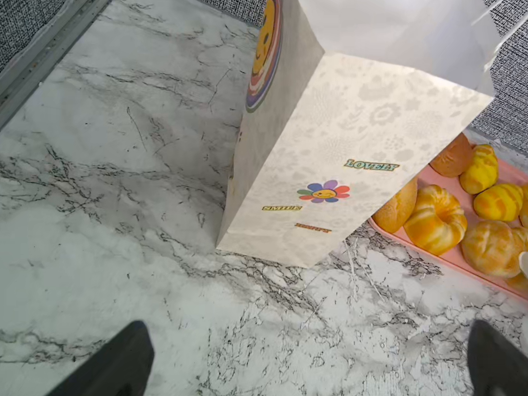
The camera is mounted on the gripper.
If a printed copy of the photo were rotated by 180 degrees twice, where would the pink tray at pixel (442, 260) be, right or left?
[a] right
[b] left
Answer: [a]
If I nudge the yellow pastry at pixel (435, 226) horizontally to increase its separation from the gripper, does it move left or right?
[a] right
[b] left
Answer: [a]
